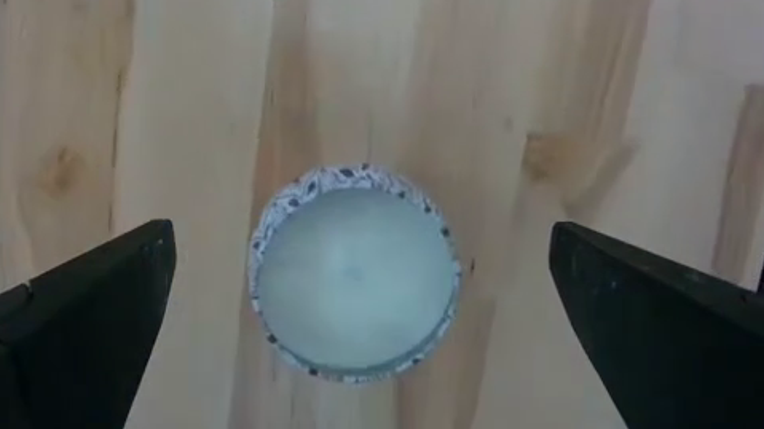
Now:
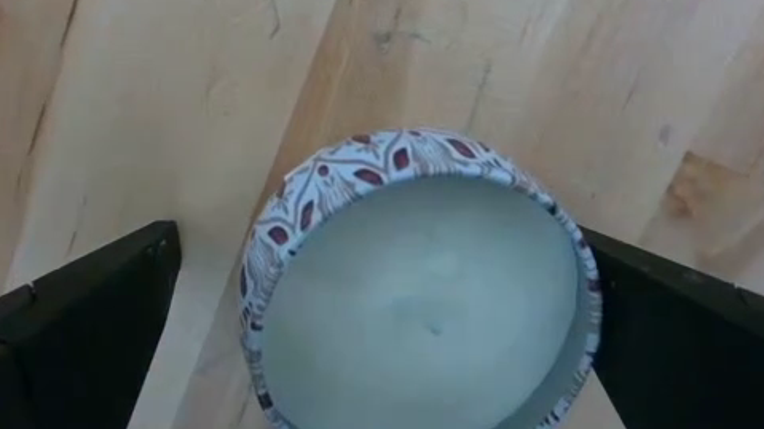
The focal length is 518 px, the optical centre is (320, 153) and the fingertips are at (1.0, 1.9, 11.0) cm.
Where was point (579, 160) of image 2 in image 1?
[452, 155]
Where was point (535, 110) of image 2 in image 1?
[410, 129]
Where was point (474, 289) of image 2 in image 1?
[374, 252]
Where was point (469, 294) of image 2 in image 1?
[372, 255]
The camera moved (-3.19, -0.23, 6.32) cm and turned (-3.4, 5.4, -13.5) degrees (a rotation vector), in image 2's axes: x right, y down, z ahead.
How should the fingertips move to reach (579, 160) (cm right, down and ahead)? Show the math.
Same point in image 1: (452, 155)
Lens distortion: small
Without the rotation = (452, 155) rotated by (3.4, -5.4, 13.5) degrees = (401, 149)
Parallax in x = 401 − 579 = -178 px
Pixels from centre = 401 − 320 = 81 px
Depth = (focal length × move right − pixels from centre × move ahead) ÷ parallax = (518 × (-3.19) − 81 × 6.32) ÷ (-178) = (-1652.42 − 511.92) ÷ (-178) = -2164.34 ÷ (-178) = 12.2 cm
Right of the camera = (x − centre x) × depth ÷ focal length = (579 − 320) × 12.2 ÷ 518 = 6.1 cm
Down from the camera = (y − centre y) × depth ÷ focal length = (160 − 153) × 12.2 ÷ 518 = 0.2 cm
From the fingertips = (right, down, depth) − fingertips = (6.1, 0.2, 12.2) − (1.0, 1.9, 11.0) = (5.1, -1.7, 1.2) cm
Between the fingers? no
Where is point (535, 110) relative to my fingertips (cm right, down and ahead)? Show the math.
Same point in image 1: (410, 129)
Lens distortion: small
Without the rotation = (410, 129) rotated by (3.4, -5.4, 13.5) degrees = (368, 115)
Parallax in x = 368 − 535 = -167 px
Pixels from centre = 368 − 320 = 48 px
Depth = (focal length × move right − pixels from centre × move ahead) ÷ parallax = (518 × (-3.19) − 48 × 6.32) ÷ (-167) = (-1652.42 − 303.36) ÷ (-167) = -1955.78 ÷ (-167) = 11.7 cm
Right of the camera = (x − centre x) × depth ÷ focal length = (535 − 320) × 11.7 ÷ 518 = 4.9 cm
Down from the camera = (y − centre y) × depth ÷ focal length = (110 − 153) × 11.7 ÷ 518 = -1.0 cm
From the fingertips = (right, down, depth) − fingertips = (4.9, -1.0, 11.7) − (1.0, 1.9, 11.0) = (3.9, -2.9, 0.7) cm
Between the fingers? no
